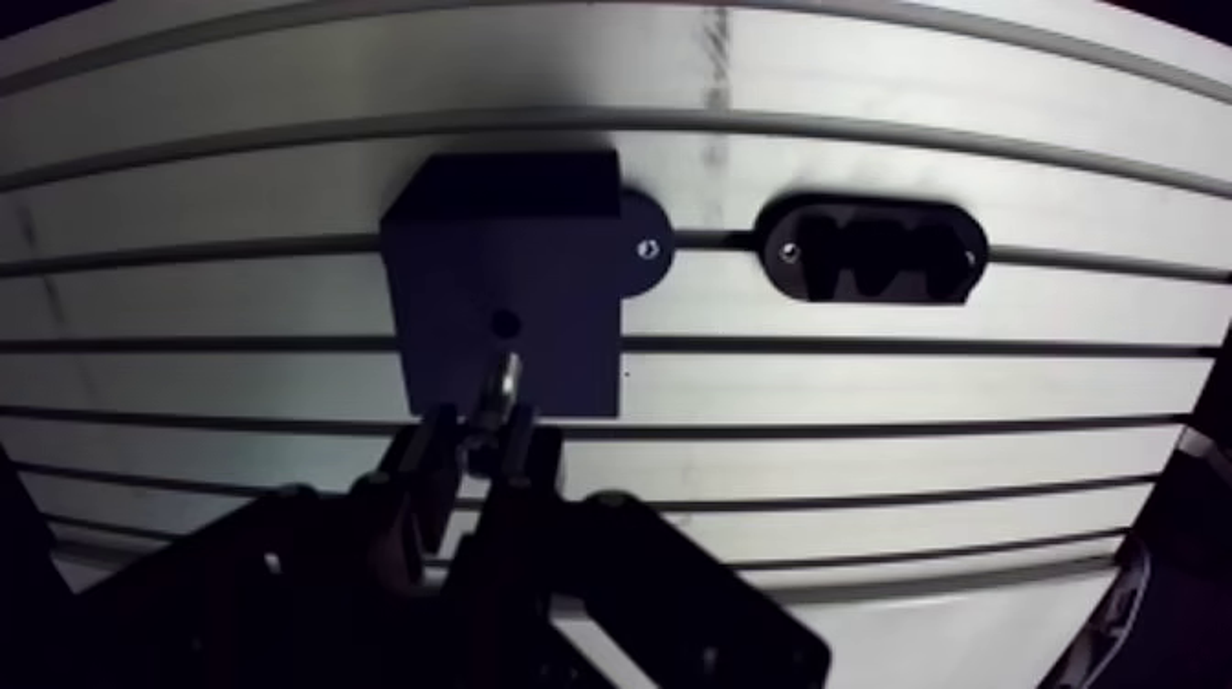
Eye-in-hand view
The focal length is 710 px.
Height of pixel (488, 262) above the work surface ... 2.7 inches
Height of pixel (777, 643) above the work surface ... 8.2 inches
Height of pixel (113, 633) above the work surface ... 8.5 inches
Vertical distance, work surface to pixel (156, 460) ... 0.0 inches
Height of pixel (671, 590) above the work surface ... 7.6 inches
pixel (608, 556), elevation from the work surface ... 7.1 inches
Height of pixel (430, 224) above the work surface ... 2.7 inches
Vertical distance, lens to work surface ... 10.4 inches
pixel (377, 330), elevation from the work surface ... 0.0 inches
